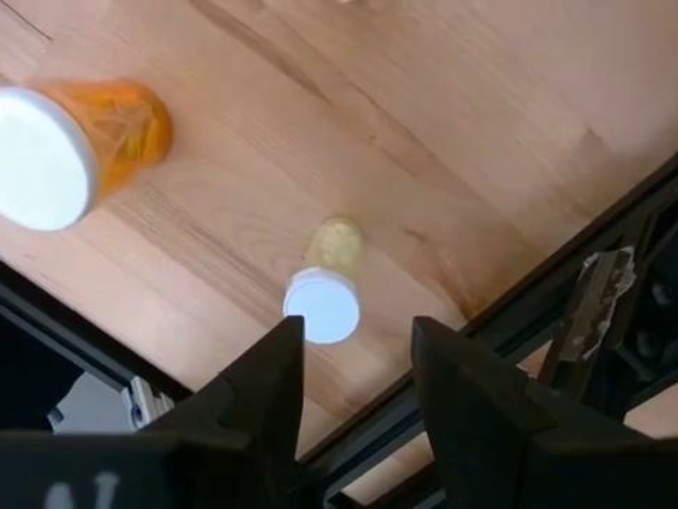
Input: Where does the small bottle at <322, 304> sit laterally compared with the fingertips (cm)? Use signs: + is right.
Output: -1.0
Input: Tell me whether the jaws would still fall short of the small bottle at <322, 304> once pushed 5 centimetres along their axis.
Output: No.
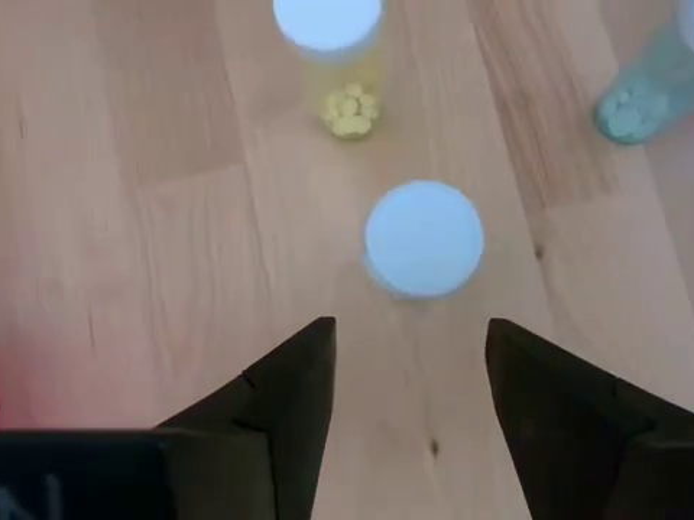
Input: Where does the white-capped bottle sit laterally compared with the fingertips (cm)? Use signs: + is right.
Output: +0.2
